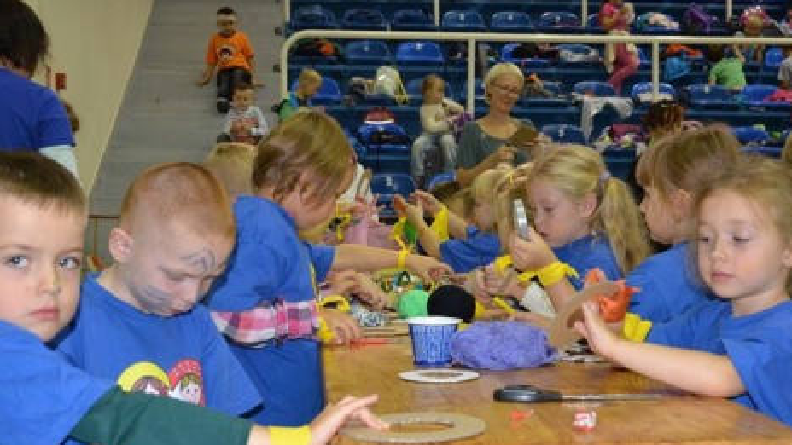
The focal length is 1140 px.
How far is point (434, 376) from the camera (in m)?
2.146
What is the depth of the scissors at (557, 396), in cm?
190.4
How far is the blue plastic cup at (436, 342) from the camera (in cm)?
233.4
